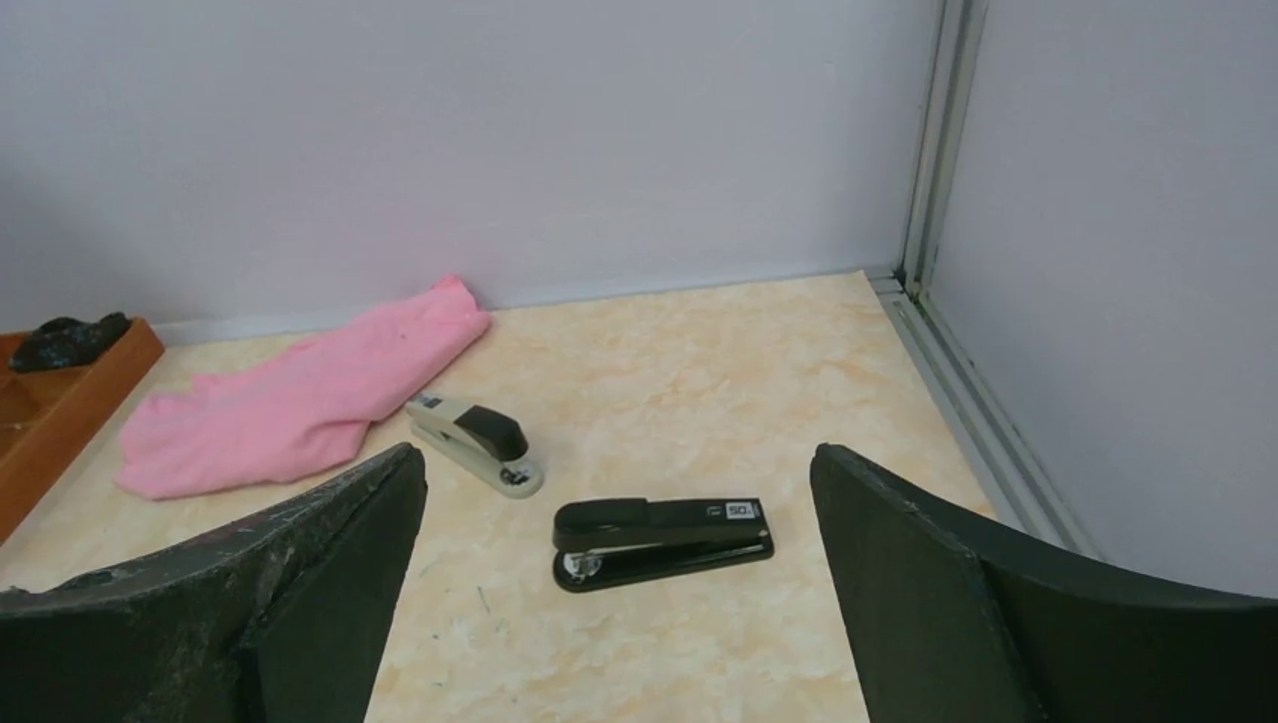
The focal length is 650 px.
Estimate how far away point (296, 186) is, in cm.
68.3
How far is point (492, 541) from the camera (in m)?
0.50
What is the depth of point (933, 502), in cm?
10.5
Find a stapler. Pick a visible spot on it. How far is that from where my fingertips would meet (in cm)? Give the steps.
Where the fingertips would meet: at (622, 456), depth ≈ 14.9 cm
Stapler: at (627, 541), depth ≈ 43.7 cm
Ahead = object depth − fingertip depth = 43.7 − 14.9 = 28.8 cm
Right of the fingertips ≈ -0.4 cm
Down from the fingertips ≈ 9.7 cm
Distance = √(ahead² + right² + down²) = √(28.8² + (-0.4)² + 9.7²) = 30.4 cm
